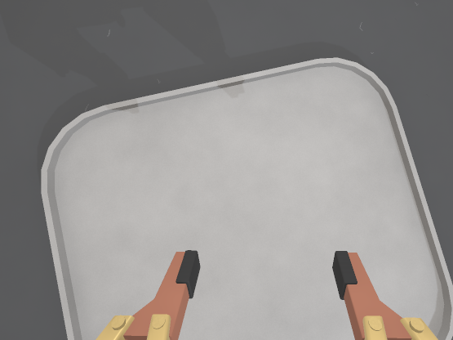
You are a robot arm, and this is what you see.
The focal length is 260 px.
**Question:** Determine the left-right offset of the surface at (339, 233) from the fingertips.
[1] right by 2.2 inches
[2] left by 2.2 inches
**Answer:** 1

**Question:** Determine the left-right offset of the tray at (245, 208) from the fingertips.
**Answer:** Left by 0.6 inches.

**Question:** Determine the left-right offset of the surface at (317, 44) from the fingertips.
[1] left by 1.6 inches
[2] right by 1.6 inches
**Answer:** 2

